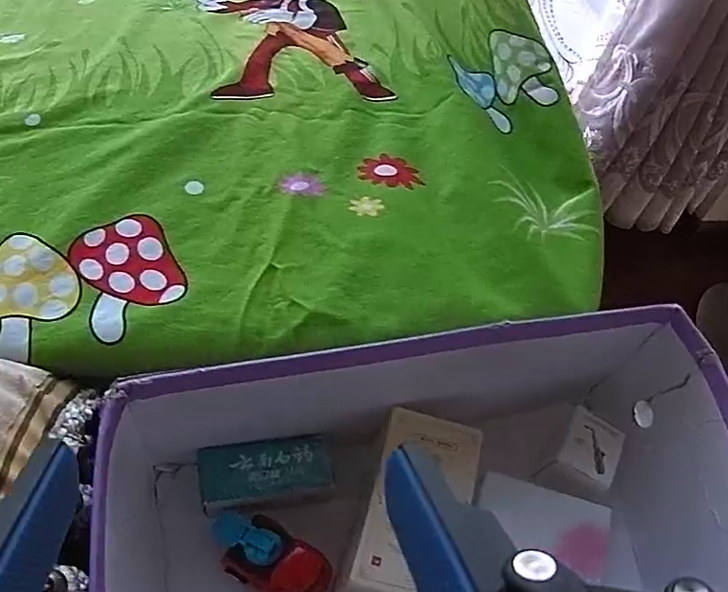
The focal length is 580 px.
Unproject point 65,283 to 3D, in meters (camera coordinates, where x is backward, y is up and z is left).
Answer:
(-0.243, 0.006, 0.137)

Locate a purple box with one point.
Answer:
(725, 455)

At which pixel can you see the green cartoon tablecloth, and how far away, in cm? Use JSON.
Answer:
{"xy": [130, 162], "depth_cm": 28.9}

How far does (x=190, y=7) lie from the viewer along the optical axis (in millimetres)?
405

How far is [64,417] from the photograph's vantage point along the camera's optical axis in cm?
20.8

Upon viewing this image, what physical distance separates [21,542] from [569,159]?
34.5cm

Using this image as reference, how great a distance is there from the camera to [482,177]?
12.81 inches

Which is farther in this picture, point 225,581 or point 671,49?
point 671,49

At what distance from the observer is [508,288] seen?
287 millimetres

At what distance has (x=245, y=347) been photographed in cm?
24.4

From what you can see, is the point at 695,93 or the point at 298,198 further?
the point at 695,93

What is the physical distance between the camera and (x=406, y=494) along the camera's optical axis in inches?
4.30

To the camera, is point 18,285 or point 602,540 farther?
point 602,540

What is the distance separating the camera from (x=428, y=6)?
405 millimetres

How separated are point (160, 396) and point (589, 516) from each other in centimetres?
24.4

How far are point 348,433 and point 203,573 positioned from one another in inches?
4.27

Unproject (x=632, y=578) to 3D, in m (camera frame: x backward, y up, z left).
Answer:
(-0.317, -0.177, -0.184)

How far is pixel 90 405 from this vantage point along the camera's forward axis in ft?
0.72

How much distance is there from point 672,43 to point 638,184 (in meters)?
0.32
